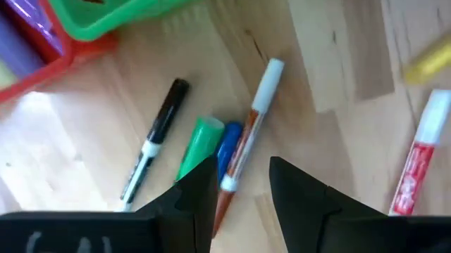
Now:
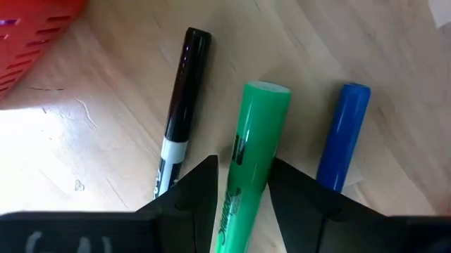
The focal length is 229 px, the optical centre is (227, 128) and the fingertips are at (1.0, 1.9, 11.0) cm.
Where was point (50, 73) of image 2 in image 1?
[80, 80]
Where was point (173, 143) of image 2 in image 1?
[152, 143]
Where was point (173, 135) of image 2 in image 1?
[152, 139]
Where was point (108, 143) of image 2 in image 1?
[107, 132]
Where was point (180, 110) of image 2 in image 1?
[160, 124]
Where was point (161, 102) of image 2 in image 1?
[150, 114]
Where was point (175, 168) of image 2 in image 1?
[149, 160]
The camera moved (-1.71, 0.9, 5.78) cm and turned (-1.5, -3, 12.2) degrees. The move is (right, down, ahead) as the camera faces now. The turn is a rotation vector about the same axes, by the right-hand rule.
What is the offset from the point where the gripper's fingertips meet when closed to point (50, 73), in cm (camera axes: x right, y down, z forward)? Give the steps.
In image 1: (80, 80)
Lens distortion: small
With the camera's turn undone = (80, 80) rotated by (1.5, 3, -12.2) degrees = (89, 105)
Shift in x = 89 − 50 = 39 px
Pixels from centre = 89 − 227 = -138 px
Depth = (focal length × move right − pixels from centre × move ahead) / shift = (229 × (-1.71) − (-138) × 5.78) / 39 = (-391.59 − (-797.64)) / 39 = 406.05 / 39 = 10.4 cm
Right of the camera ≈ -8.2 cm
Down from the camera ≈ -2.6 cm
From the fingertips = (right, down, depth) − fingertips = (-8.2, -2.6, 10.4) − (1.0, 1.9, 11.0) = (-9.2, -4.5, -0.6) cm
If I closed now, would that point be between the fingertips? no
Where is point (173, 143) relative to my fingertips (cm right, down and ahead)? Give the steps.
In image 1: (152, 143)
Lens distortion: small
With the camera's turn undone = (152, 143) rotated by (1.5, 3, -12.2) degrees = (169, 151)
Shift in y = 151 − 143 = 8 px, too small to triangulate
Depth ≈ 10.0 cm
Right of the camera = (x − centre x) × depth / focal length = (173 − 227) × 10.0 / 229 = -2.4 cm
Down from the camera = (y − centre y) × depth / focal length = (143 − 128) × 10.0 / 229 = 0.7 cm
From the fingertips = (right, down, depth) − fingertips = (-2.4, 0.7, 10.0) − (1.0, 1.9, 11.0) = (-3.4, -1.2, -1.0) cm
If I closed now, would that point be between the fingertips? maybe
